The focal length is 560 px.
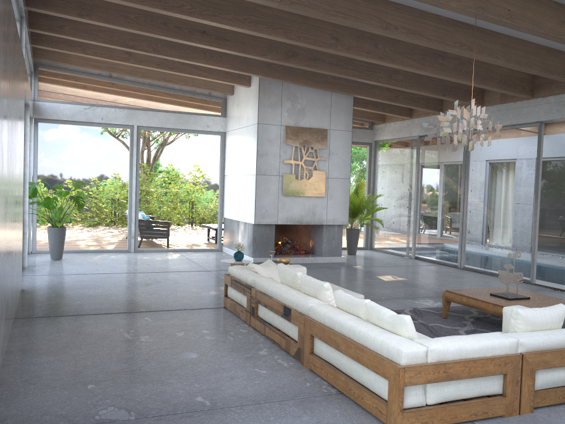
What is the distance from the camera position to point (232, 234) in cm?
1208

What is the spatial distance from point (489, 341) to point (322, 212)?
7.61 metres

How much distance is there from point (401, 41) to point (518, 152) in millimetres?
3191

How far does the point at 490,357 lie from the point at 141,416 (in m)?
2.29

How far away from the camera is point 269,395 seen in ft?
13.2

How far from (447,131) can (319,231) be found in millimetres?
6180

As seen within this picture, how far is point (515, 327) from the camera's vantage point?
408cm

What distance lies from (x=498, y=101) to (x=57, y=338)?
27.3ft

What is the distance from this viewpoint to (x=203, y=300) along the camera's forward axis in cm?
724

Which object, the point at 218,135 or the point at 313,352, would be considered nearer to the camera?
the point at 313,352

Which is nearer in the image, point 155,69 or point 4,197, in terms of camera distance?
point 4,197

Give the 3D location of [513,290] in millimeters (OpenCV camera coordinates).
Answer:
(2781, 941, 6732)

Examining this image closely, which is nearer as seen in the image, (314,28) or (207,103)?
(314,28)

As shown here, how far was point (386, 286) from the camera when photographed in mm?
8767

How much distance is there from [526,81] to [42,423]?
8.73 m

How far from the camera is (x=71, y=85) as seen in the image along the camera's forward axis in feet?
37.3

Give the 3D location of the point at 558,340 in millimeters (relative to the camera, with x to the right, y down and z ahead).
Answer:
(1941, 906, 3931)

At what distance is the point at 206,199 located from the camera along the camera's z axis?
1254 centimetres

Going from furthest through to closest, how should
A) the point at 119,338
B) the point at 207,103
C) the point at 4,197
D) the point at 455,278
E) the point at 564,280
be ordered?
the point at 207,103 > the point at 564,280 > the point at 455,278 > the point at 119,338 > the point at 4,197

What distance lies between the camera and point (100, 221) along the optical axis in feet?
38.4

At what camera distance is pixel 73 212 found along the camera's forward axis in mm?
11496

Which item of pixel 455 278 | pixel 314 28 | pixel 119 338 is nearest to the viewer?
pixel 119 338

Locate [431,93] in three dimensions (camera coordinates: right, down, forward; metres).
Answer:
(2.64, -2.11, 9.96)
